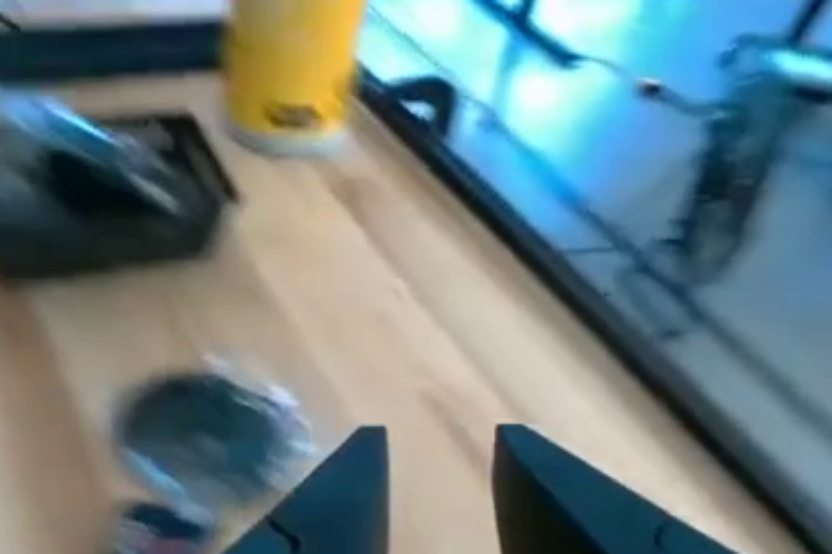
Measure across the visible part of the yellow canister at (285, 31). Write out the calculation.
Real span ≈ 9.4 cm
Edges: (228, 27), (356, 36)
Span in the image = √((356 − 228)² + (36 − 27)²) = 128 px
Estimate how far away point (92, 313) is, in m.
0.434
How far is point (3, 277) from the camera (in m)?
0.429
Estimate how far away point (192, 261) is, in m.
0.482
